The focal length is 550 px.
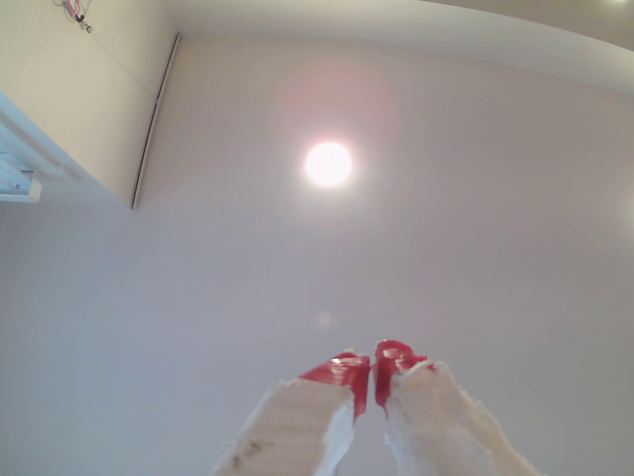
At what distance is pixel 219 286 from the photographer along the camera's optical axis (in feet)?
3.16

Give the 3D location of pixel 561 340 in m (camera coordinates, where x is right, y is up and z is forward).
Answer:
(0.453, -0.190, 0.907)

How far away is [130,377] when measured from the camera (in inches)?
37.00

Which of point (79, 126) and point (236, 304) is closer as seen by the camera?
point (79, 126)

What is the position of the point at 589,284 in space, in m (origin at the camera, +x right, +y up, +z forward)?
(0.520, -0.087, 0.923)

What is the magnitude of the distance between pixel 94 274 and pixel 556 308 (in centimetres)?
88.4

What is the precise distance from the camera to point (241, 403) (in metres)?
0.92

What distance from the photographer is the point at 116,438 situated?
919 millimetres

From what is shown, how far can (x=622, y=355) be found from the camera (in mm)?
892

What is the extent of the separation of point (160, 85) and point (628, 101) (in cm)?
101.1

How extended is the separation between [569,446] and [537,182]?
1.704ft

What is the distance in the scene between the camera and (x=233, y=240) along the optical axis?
976 millimetres

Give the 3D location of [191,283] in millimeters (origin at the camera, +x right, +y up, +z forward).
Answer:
(-228, -81, 966)

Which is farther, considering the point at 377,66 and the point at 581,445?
the point at 377,66

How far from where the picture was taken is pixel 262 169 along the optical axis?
1.00 m

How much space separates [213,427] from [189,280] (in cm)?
27.2

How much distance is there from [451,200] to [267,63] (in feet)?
1.48

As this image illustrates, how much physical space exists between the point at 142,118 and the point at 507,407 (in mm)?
858

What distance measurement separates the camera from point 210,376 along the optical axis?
3.059ft

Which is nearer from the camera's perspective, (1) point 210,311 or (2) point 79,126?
(2) point 79,126

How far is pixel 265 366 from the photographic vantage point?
93.0cm
